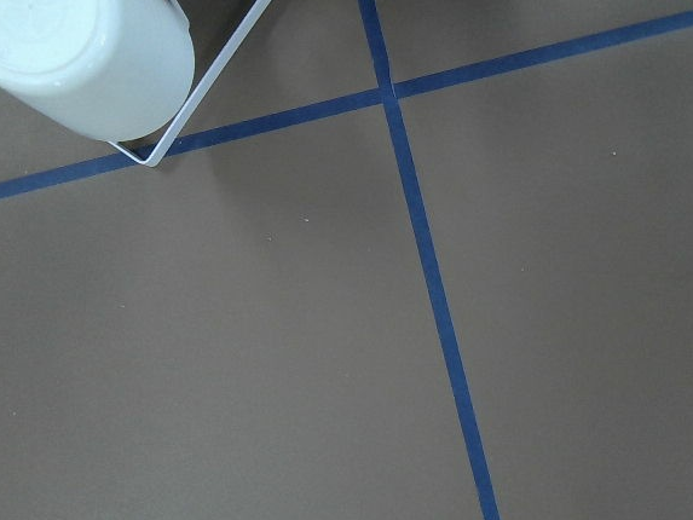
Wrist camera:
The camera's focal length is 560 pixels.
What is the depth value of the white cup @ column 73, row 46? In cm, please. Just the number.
18.6

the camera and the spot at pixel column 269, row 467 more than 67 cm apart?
Nope

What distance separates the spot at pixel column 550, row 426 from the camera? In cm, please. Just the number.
35.2

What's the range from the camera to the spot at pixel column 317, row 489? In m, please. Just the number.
0.358

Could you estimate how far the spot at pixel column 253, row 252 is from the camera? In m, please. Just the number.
0.353

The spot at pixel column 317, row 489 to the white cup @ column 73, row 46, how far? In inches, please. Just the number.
11.2

